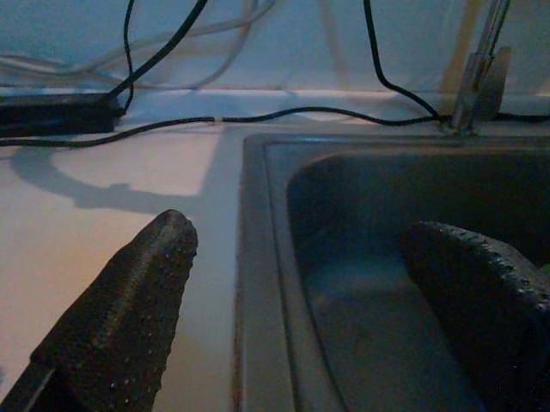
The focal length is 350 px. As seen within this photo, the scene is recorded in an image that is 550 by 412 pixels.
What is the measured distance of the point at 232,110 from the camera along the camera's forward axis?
16.21 inches

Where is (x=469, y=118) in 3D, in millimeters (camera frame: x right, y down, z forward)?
(216, -94, 384)

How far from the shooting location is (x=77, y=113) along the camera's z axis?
1.164 ft

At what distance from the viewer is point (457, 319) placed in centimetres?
8.1

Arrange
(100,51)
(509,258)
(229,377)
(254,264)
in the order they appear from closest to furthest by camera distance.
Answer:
1. (509,258)
2. (229,377)
3. (254,264)
4. (100,51)

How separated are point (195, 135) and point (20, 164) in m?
0.159

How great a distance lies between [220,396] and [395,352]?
266 mm

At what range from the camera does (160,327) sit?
0.247 feet

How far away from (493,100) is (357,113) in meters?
0.143

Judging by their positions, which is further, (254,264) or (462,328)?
(254,264)

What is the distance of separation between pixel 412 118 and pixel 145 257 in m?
0.421

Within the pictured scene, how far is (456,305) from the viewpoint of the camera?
0.267 feet

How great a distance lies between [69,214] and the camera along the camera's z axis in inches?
9.52

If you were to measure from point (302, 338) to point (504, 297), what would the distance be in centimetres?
10.2

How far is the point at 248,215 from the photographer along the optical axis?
9.59 inches

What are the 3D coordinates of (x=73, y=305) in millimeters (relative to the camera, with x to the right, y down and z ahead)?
(-38, 19, 65)

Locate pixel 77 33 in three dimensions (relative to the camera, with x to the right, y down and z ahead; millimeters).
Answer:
(-204, -176, 361)

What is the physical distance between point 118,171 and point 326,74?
25.5 centimetres

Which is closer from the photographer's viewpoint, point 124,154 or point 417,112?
point 124,154

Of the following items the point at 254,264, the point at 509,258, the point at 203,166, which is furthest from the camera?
the point at 203,166

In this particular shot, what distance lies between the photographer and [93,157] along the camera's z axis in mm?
321

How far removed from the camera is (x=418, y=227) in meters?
0.099

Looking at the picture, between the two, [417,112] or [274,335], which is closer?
[274,335]
